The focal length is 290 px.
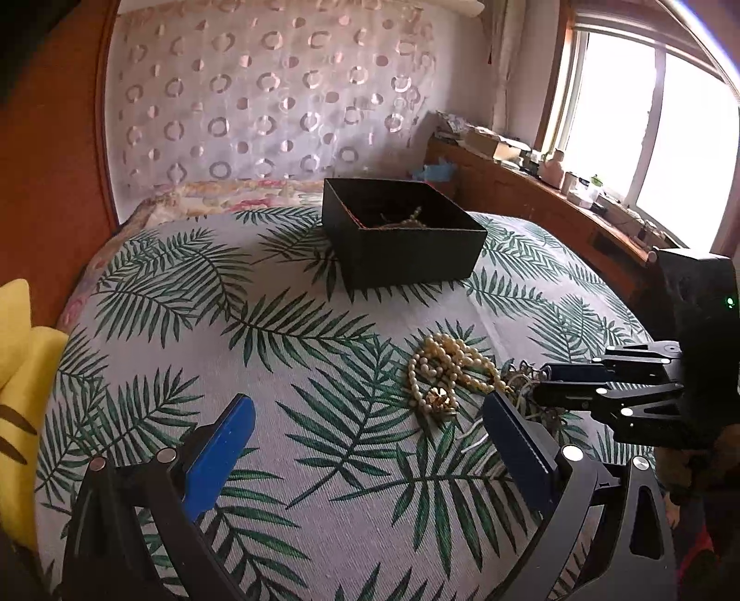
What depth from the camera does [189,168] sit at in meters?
1.494

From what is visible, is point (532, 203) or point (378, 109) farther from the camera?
point (378, 109)

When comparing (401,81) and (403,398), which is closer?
(403,398)

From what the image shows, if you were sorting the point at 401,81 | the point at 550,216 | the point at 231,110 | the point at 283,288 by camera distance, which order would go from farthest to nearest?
the point at 401,81
the point at 231,110
the point at 550,216
the point at 283,288

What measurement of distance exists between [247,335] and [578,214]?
146.3 cm

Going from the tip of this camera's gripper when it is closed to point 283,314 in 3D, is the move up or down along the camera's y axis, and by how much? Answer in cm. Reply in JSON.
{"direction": "up", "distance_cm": 3.5}

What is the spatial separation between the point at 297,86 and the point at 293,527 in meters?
2.122

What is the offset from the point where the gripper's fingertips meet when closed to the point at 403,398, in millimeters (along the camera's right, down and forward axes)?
(21, 16, 38)

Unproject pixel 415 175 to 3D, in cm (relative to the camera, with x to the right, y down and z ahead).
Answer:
(32.3, -97.9, 181.1)

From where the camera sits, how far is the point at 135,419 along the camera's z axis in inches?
4.75

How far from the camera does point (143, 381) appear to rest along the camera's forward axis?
14.0 cm

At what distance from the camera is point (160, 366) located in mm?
151

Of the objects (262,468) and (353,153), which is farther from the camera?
(353,153)

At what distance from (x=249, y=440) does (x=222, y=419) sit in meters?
0.057

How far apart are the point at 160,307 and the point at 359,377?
0.565ft

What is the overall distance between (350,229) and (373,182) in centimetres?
12.1

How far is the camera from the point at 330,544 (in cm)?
10.0

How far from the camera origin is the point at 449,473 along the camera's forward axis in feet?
0.443

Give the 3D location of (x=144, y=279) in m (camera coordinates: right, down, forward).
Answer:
(-0.216, -0.035, 0.209)

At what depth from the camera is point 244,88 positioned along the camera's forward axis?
1.272 meters

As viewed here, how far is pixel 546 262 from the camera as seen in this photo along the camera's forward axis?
35.2cm

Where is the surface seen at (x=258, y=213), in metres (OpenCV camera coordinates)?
(-0.140, -0.127, 0.322)

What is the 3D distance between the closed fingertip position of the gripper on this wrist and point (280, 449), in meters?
0.059

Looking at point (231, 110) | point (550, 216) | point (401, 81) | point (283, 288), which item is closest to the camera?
point (283, 288)

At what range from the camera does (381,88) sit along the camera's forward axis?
155.3cm

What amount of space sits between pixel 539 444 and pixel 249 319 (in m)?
0.192

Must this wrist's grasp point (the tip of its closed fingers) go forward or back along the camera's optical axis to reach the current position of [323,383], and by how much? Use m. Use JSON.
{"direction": "forward", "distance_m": 0.038}
